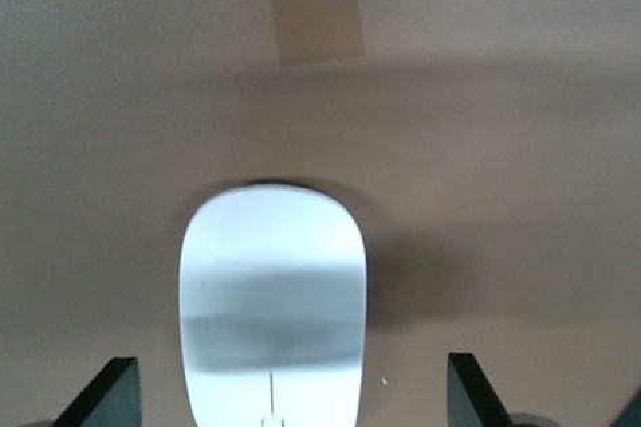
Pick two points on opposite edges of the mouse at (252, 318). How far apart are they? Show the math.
Physical size ≈ 6.1 cm
Opposite edges: (180, 318), (365, 318)
Size in the image = 365 − 180 = 185 px
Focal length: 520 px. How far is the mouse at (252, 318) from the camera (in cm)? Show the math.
Depth = focal length × physical size / size in the image = 520 × 6.1 / 185 = 17.1 cm
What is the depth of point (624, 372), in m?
0.196
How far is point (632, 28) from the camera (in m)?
0.147
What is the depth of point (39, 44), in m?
0.153
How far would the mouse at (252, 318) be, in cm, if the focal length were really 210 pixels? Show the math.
Depth = focal length × physical size / size in the image = 210 × 6.1 / 185 = 6.9 cm
